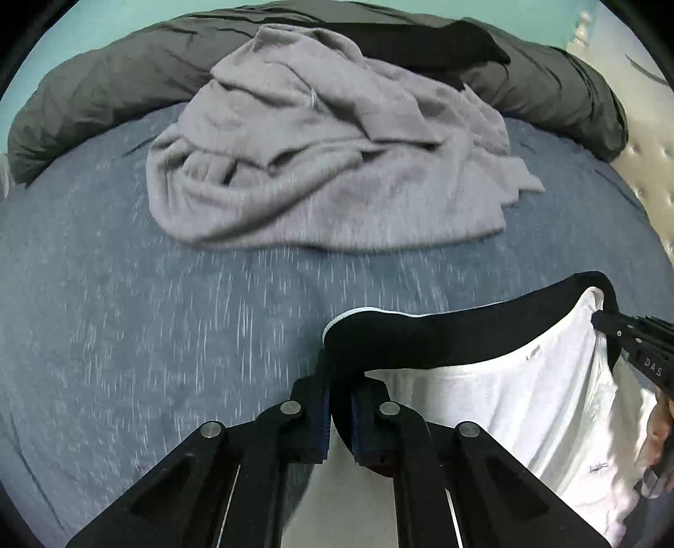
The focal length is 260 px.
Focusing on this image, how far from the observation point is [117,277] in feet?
0.53

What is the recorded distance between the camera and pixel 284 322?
0.17m

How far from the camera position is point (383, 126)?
0.729 ft

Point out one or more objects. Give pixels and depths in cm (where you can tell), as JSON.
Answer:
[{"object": "blue bedspread", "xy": [127, 316], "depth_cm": 15.0}, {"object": "dark grey duvet", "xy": [548, 84]}, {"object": "cream tufted headboard", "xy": [649, 186]}, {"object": "white polo shirt", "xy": [506, 405], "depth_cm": 13.3}, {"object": "black collar", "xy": [442, 337], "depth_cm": 14.2}, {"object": "crumpled grey garment", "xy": [329, 156], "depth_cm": 19.2}]

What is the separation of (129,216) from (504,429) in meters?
0.36

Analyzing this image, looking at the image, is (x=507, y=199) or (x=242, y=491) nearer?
(x=242, y=491)

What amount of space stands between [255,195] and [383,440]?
16.6cm

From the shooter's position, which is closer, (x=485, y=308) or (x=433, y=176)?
(x=485, y=308)

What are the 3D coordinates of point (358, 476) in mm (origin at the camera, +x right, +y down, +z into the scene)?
(10, 95, 106)

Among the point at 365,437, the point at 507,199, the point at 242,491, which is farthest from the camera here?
the point at 507,199

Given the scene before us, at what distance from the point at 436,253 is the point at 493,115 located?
306 mm

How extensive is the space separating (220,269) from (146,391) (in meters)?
0.10

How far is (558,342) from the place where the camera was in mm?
156

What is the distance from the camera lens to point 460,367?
0.460 feet

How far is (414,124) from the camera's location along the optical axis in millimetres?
232

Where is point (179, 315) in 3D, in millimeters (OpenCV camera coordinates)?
(-110, 19, 158)

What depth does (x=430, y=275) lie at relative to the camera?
193mm

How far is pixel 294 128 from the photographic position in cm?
18.8
